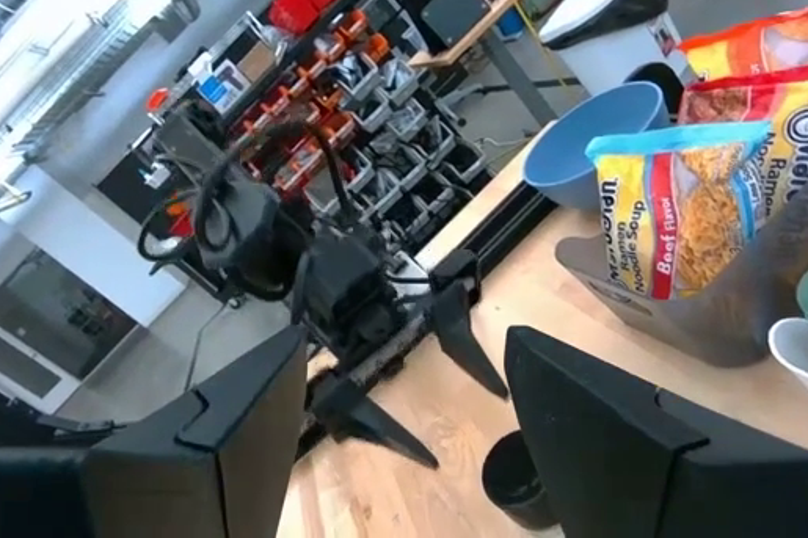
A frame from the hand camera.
**Which way is the food bag at x=804, y=36 from the hand, and how far along each of the hand's axes?**
26.5 cm right, 7.5 cm up and 24.2 cm forward

**how far the packet at x=678, y=174 from gripper fingers**
roughly 31.2 cm

